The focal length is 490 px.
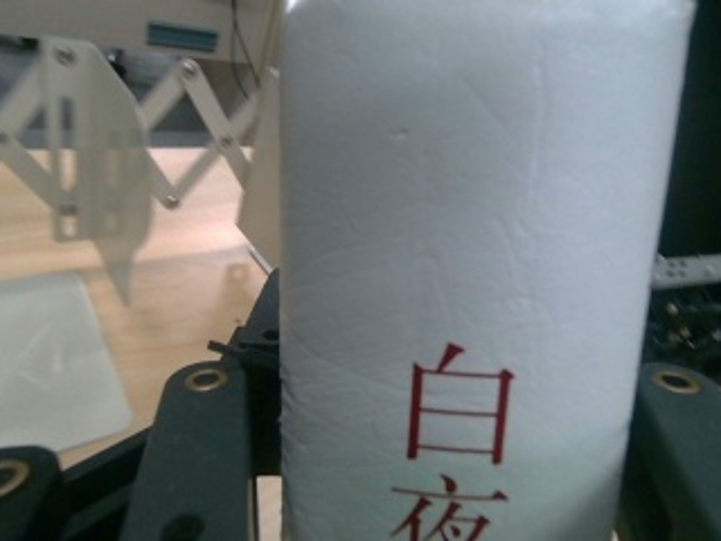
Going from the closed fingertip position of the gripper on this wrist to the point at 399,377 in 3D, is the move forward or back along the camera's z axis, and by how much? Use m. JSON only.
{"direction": "back", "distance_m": 0.052}

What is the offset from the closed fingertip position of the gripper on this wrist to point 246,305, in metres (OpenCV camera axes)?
(-0.096, 0.019, 0.261)

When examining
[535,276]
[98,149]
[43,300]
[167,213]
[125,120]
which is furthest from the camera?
[167,213]

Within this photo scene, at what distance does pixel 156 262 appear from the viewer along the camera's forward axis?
0.375 m

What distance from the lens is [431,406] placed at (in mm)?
62

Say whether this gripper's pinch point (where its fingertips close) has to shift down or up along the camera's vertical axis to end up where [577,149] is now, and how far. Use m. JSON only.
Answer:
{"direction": "up", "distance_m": 0.021}

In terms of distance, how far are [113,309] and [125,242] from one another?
6.1cm

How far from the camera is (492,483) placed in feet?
0.209

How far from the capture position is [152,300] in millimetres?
345

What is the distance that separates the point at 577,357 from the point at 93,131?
302 mm

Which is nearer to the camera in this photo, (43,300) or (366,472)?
(366,472)

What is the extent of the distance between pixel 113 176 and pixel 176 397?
0.257 meters

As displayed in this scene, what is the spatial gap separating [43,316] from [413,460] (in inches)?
12.44

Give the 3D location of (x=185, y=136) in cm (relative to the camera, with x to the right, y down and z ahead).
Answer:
(-51.5, -39.6, 143.5)

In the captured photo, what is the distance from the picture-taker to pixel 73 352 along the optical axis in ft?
0.954

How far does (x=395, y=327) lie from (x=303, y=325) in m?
0.012

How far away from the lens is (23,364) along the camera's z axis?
275 mm

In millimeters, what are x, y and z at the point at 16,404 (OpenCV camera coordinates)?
(-183, 71, 257)

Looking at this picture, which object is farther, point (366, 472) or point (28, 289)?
point (28, 289)

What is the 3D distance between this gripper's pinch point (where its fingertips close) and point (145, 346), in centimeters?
25.4

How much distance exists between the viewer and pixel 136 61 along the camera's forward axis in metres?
1.847

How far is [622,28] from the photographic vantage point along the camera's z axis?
2.00 inches

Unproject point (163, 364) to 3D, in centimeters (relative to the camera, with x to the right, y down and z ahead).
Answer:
(-12.6, 5.9, 30.9)

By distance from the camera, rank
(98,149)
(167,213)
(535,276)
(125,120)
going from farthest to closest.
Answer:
(167,213) > (98,149) > (125,120) > (535,276)

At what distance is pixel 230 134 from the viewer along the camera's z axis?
366mm

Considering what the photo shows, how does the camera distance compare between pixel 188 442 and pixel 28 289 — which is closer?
pixel 188 442
